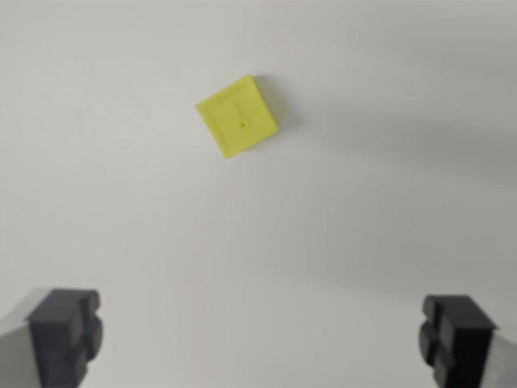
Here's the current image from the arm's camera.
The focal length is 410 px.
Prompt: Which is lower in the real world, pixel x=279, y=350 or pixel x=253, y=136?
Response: pixel x=279, y=350

